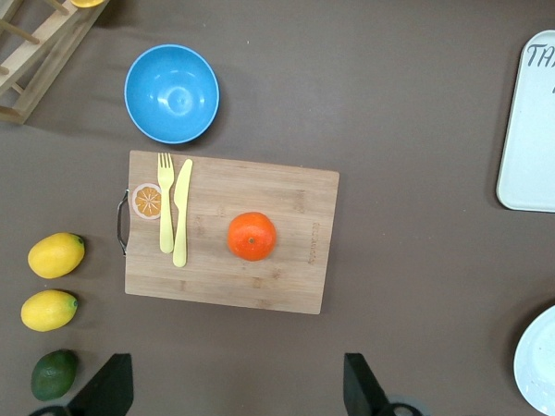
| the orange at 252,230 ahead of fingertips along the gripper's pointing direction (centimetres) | 35.6 |
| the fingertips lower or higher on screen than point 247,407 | higher |
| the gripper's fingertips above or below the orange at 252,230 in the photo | below |
